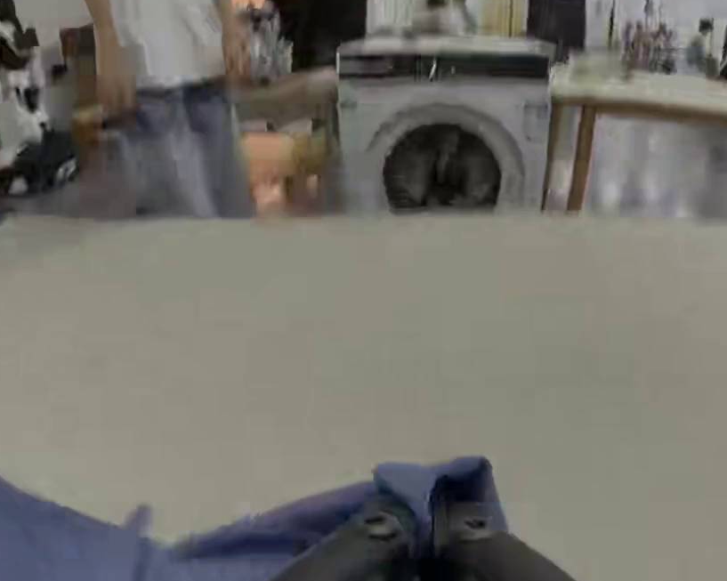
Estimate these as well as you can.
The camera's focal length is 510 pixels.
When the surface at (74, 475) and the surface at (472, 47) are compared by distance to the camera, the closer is the surface at (74, 475).
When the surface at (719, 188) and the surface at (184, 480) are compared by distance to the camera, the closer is the surface at (184, 480).
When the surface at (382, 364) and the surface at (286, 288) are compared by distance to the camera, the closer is the surface at (382, 364).
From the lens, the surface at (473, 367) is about 55.8 centimeters away.
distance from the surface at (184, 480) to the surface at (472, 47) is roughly 121.9 centimeters
